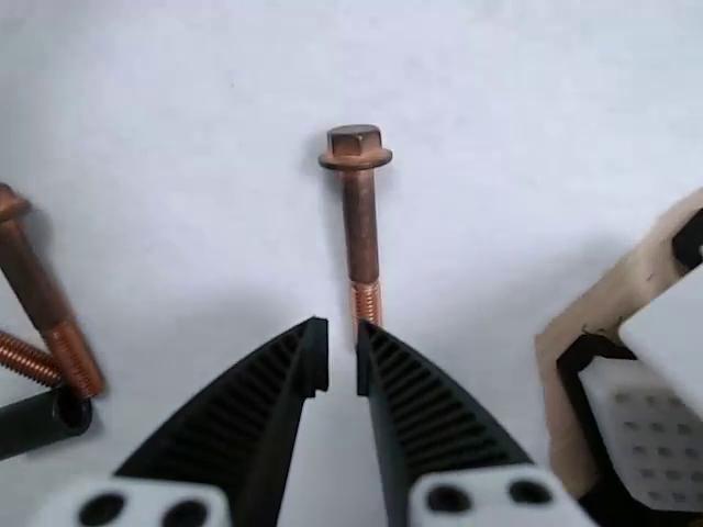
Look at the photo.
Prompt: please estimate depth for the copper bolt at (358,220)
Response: about 15.4cm

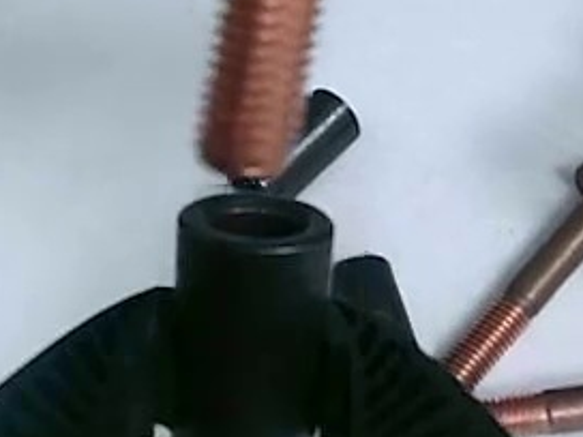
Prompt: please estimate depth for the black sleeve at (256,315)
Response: about 12.0cm

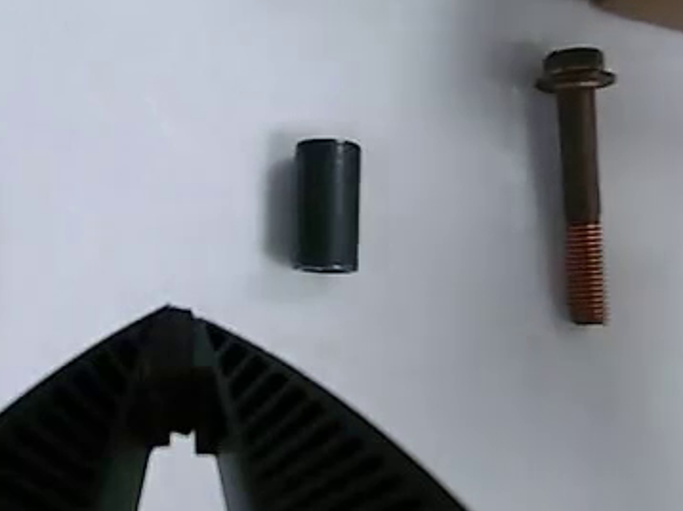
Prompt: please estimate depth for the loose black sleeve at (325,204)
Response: about 22.9cm

